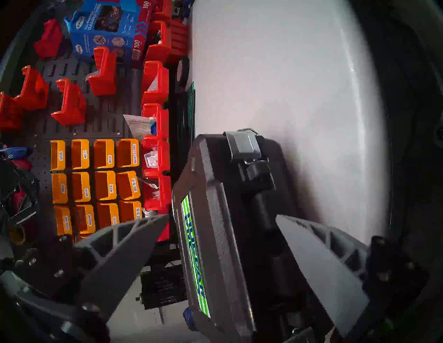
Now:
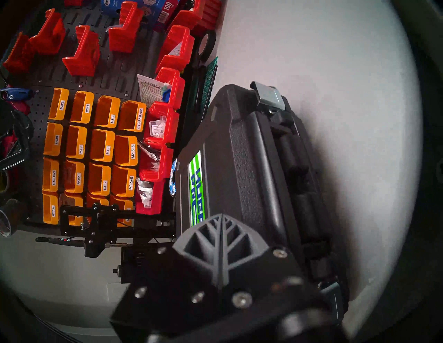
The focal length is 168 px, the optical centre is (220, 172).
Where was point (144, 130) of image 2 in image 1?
[140, 163]
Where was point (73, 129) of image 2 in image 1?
[76, 175]
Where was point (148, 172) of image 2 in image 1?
[151, 201]
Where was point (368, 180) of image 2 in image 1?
[336, 184]
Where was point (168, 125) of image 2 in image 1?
[160, 156]
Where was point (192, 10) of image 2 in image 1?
[160, 42]
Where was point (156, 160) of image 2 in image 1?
[157, 188]
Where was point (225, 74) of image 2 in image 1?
[203, 99]
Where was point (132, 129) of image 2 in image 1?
[130, 164]
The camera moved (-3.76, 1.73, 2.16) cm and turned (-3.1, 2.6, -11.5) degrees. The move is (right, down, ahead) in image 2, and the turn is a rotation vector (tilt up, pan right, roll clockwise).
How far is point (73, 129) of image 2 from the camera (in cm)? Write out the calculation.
Same point in image 1: (76, 175)
Lens distortion: too large to triangulate
Estimated depth ~ 42.2 cm
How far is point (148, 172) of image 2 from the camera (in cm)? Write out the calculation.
Same point in image 1: (151, 201)
Lens distortion: small
Without the rotation = (151, 201) rotated by (3.1, -2.6, 11.5) degrees = (139, 177)
Shift in x = 139 - 148 = -9 px, too small to triangulate
Estimated depth ~ 48.2 cm
